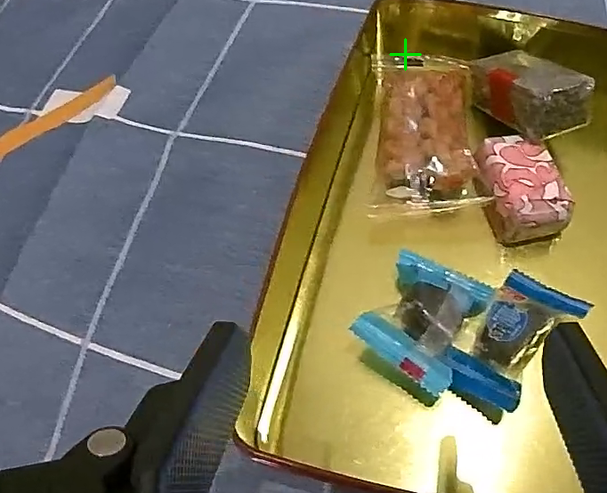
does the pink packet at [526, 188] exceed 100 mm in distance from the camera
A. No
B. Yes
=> B.
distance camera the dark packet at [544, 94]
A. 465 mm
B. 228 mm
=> B.
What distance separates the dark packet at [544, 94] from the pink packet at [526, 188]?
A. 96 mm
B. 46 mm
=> B.
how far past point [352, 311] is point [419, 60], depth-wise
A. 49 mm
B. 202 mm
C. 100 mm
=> A.
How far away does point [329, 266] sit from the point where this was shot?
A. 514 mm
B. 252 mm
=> B.
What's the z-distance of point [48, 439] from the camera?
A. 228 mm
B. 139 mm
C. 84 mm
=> A.
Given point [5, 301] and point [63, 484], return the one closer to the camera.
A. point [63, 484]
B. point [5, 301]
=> A.
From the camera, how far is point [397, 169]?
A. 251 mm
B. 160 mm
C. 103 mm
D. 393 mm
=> A.
